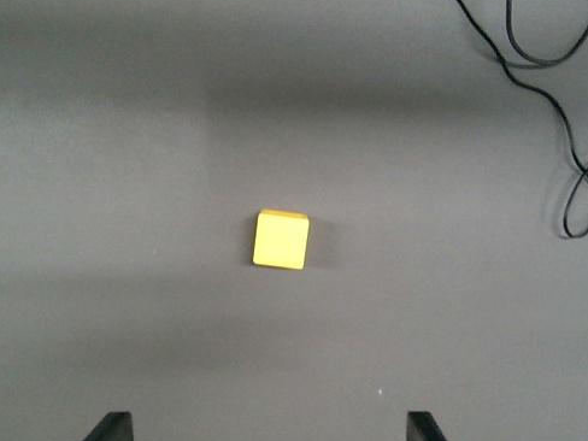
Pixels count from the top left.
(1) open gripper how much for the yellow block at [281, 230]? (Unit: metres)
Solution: 0.051 metres
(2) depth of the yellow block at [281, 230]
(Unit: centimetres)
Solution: 46.1 centimetres
